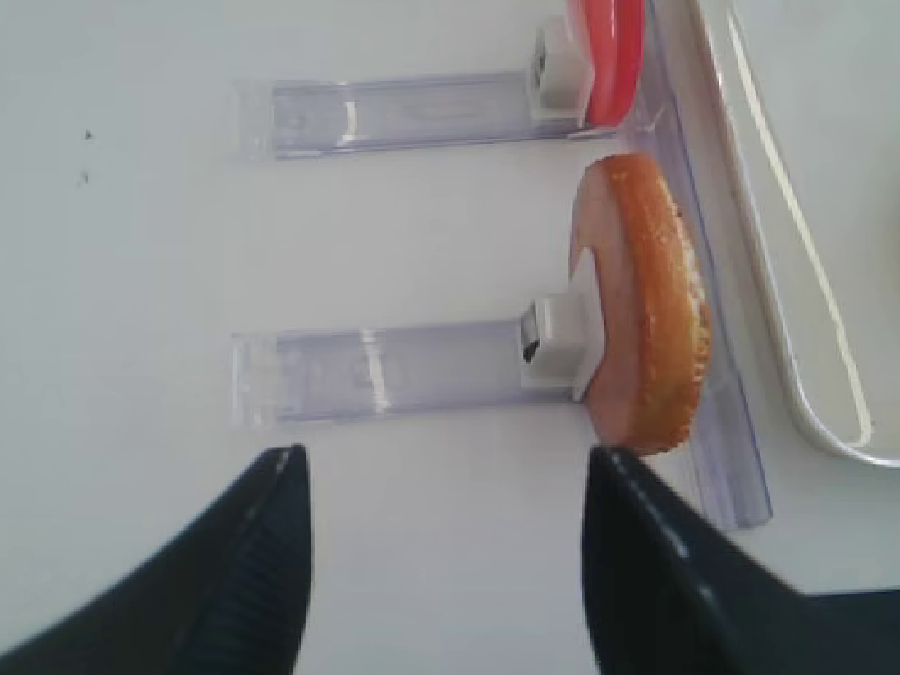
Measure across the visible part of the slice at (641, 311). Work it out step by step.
True span ~ 8.6 cm
Endpoints: (624, 154), (657, 450)
Apparent span = sqrt((657 - 624)**2 + (450 - 154)**2) = 298 px
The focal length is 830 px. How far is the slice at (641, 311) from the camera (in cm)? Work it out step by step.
Depth = focal length * true span / apparent span = 830 * 8.6 / 298 = 24.0 cm
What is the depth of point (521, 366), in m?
0.307
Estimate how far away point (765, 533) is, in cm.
28.9
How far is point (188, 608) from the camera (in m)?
0.076
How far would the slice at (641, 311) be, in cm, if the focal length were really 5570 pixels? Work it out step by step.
Depth = focal length * true span / apparent span = 5570 * 8.6 / 298 = 160.7 cm
